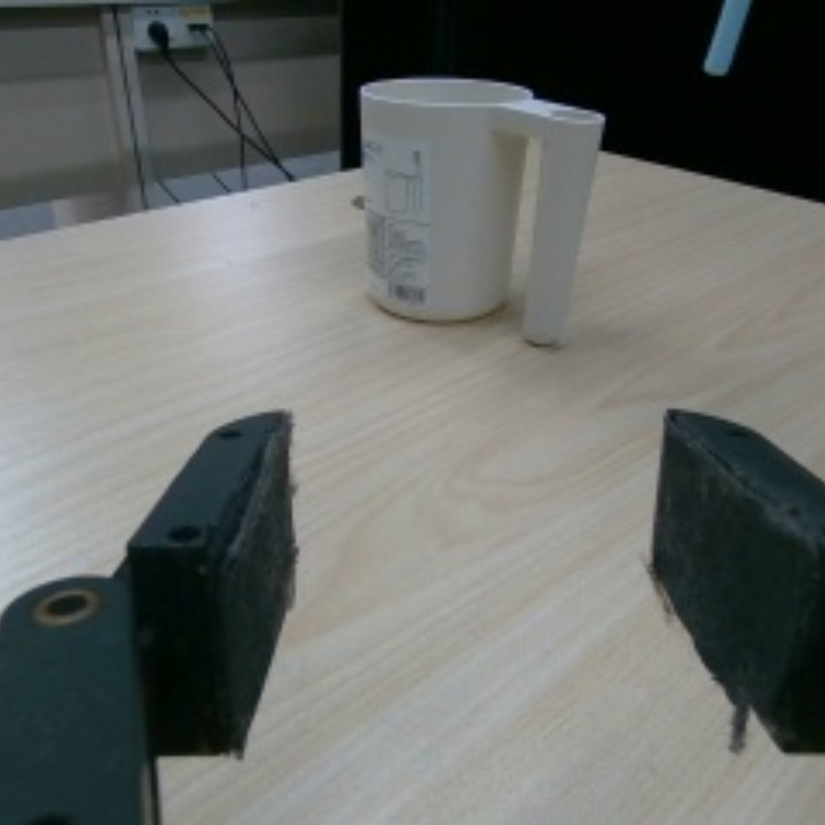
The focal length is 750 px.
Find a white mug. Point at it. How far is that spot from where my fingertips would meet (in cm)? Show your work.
Where the fingertips would meet: pixel (479, 462), depth ≈ 11.4 cm
White mug: pixel (448, 128), depth ≈ 29.7 cm
Forward = object depth − fingertip depth = 29.7 − 11.4 = 18.3 cm
Right of the fingertips ≈ 0.3 cm
Down from the fingertips ≈ -12.1 cm
Straight-line distance = √(forward² + right² + down²) = √(18.3² + 0.3² + (-12.1)²) = 21.9 cm
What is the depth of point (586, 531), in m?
0.23
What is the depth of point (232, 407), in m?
0.28
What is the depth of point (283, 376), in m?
0.30
